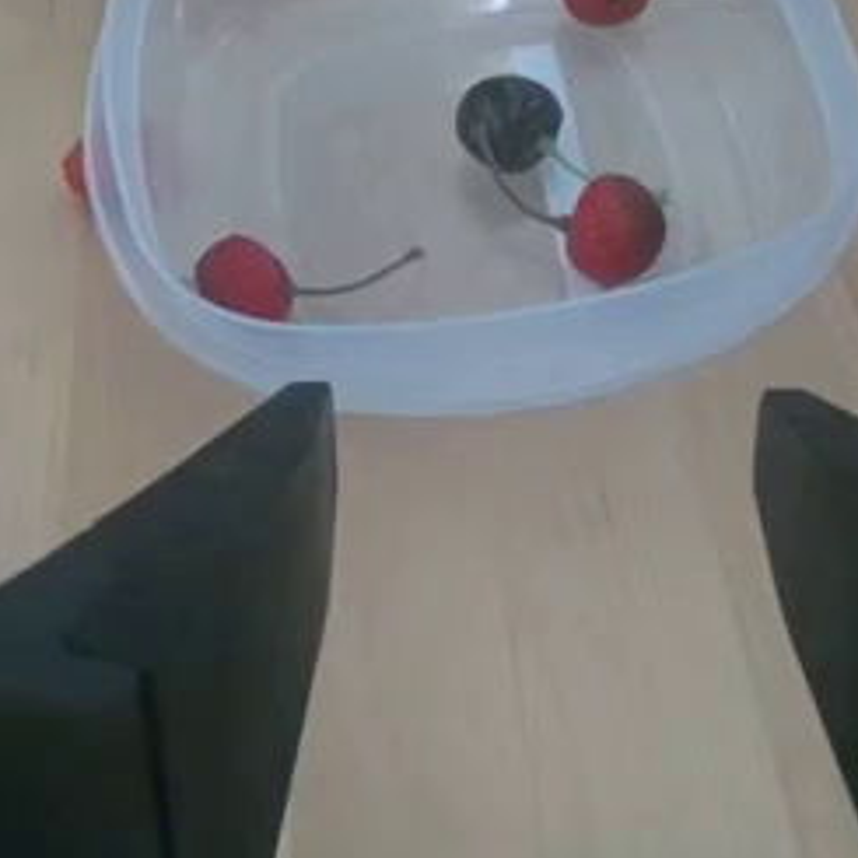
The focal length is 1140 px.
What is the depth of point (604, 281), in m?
0.270
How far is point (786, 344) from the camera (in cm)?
26.3
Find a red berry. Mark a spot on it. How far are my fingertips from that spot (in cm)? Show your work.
Where the fingertips would meet: pixel (550, 477), depth: about 10.9 cm
Red berry: pixel (621, 225), depth: about 26.4 cm
Ahead = object depth - fingertip depth = 26.4 - 10.9 = 15.5 cm
Right of the fingertips: about 3.2 cm
Down from the fingertips: about -3.2 cm
Total distance = sqrt(ahead^2 + right^2 + down^2) = sqrt(15.5^2 + 3.2^2 + (-3.2)^2) = 16.1 cm
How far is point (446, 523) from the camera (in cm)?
24.4
